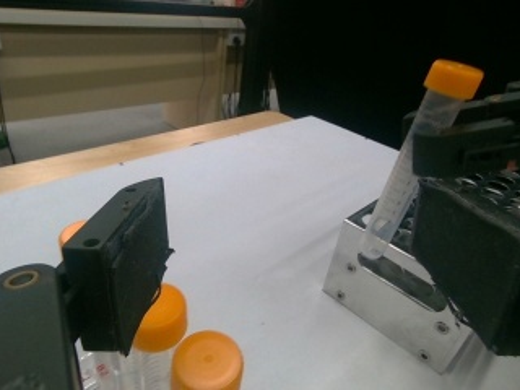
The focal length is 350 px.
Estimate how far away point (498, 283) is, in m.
0.072
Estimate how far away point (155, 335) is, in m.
0.108
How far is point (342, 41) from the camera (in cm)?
125.5
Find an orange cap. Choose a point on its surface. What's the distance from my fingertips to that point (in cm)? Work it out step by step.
Where the fingertips would meet: pixel (285, 215), depth ≈ 11.2 cm
Orange cap: pixel (207, 358), depth ≈ 10.0 cm
Ahead = object depth − fingertip depth = 10.0 − 11.2 = -1.2 cm
Right of the fingertips ≈ -2.3 cm
Down from the fingertips ≈ 4.0 cm
Total distance = √(ahead² + right² + down²) = √((-1.2)² + (-2.3)² + 4.0²) = 4.8 cm
